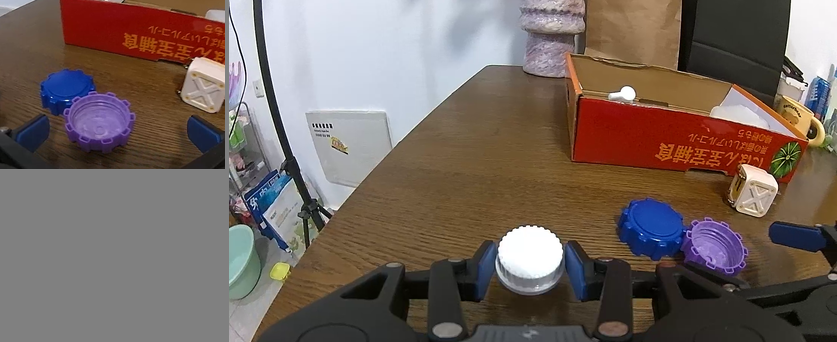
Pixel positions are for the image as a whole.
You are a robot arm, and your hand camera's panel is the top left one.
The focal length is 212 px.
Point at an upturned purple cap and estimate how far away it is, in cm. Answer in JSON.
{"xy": [100, 121], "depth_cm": 15.4}
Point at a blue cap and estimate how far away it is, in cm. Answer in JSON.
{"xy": [67, 88], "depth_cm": 18.6}
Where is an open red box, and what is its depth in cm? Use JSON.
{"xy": [175, 43], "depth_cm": 23.9}
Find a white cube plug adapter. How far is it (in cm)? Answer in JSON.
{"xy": [205, 88], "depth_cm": 18.4}
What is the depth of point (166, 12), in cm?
22.1
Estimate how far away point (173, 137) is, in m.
0.167
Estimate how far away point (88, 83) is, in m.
0.194
